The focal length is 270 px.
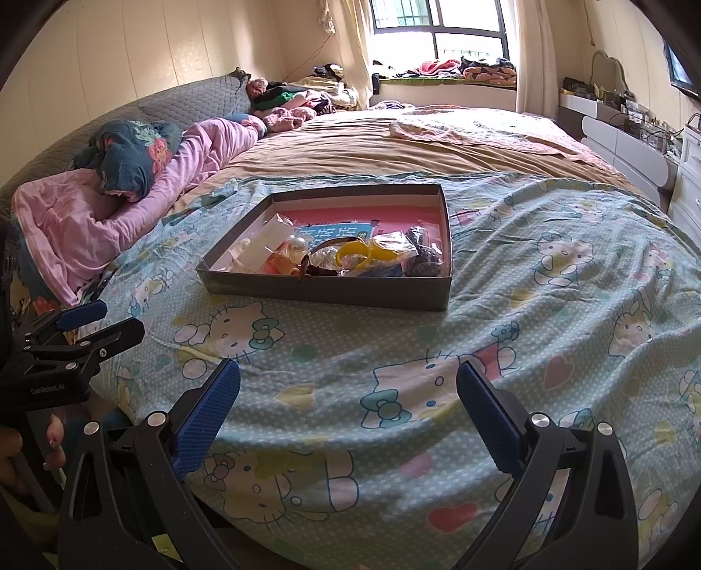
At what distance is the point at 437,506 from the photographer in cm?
11.4

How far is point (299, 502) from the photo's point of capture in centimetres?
13.7

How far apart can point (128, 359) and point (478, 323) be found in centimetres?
42.3

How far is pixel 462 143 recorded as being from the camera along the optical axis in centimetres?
64.7

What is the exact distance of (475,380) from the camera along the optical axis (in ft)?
0.30

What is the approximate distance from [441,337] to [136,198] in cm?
80.3

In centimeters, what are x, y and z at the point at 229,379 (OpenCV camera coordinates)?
(-5.0, 3.8, 10.0)

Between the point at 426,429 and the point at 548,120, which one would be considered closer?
the point at 426,429

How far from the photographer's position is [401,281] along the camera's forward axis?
0.769 ft

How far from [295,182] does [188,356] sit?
0.48 meters

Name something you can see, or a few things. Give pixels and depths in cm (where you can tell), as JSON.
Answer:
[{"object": "shallow grey cardboard box", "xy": [333, 292], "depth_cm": 26.2}, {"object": "yellow bangle", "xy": [357, 254]}]

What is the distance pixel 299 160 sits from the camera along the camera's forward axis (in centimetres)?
74.9

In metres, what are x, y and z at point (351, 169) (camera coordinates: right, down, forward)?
(0.009, -0.292, 0.612)

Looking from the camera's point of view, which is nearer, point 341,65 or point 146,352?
point 146,352

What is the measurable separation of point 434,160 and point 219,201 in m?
0.56

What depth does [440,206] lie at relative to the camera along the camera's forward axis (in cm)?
37.0

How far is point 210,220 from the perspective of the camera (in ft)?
1.76

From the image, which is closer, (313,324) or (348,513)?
(348,513)
